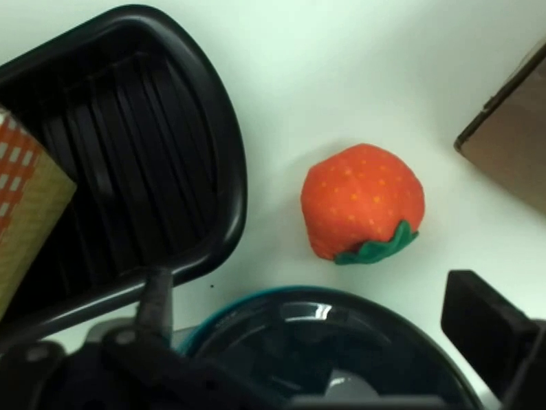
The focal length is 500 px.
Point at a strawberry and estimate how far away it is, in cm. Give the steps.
Location: (363, 190)
Edge pixels: (307, 231), (417, 178)
Span in pixels = sqrt((417 - 307)**2 + (231 - 178)**2) = 122 px
Real span ~ 5.4 cm
Depth = focal length * real span / span in pixels = 500 * 5.4 / 122 = 22.1 cm
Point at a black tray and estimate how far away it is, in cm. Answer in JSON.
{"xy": [113, 91], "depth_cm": 30.0}
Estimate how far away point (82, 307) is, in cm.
26.1
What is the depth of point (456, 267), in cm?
24.7
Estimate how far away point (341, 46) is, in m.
0.272
